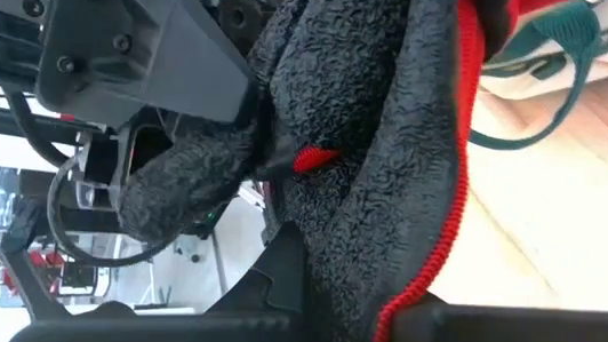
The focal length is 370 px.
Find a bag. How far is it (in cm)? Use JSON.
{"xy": [576, 46], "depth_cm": 20.9}
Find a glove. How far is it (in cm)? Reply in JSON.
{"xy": [381, 36], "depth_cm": 8.4}
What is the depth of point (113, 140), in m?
0.175
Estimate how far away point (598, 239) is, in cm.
28.7
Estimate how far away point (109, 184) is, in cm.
17.6
